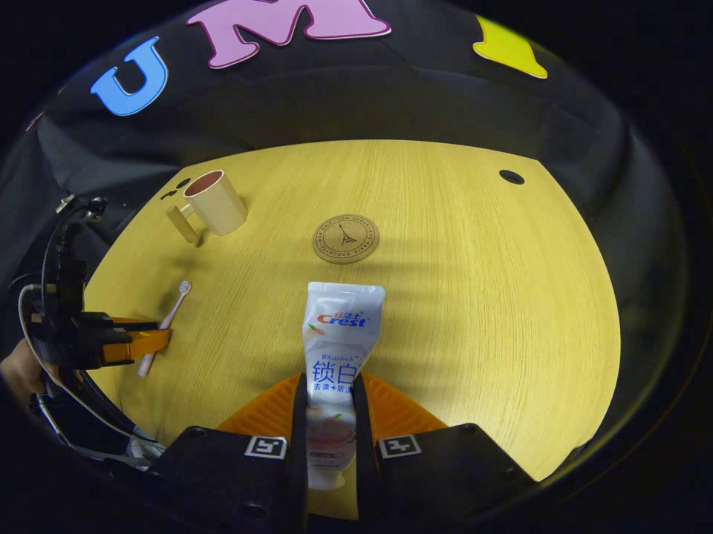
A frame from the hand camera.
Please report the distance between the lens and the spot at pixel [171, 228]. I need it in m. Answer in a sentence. From the viewpoint of this photo, the spot at pixel [171, 228] is 0.416 metres away.
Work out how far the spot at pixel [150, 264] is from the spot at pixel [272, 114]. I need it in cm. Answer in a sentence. Taking depth into account, the spot at pixel [150, 264] and the spot at pixel [272, 114] are 46.9 centimetres apart.
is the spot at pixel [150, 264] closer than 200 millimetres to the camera no
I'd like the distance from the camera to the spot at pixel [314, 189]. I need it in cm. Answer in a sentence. The spot at pixel [314, 189] is at a depth of 42.1 centimetres.
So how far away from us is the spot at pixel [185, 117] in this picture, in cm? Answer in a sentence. Looking through the camera, the spot at pixel [185, 117] is about 38.3 centimetres away.
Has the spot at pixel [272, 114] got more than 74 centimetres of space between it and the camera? no
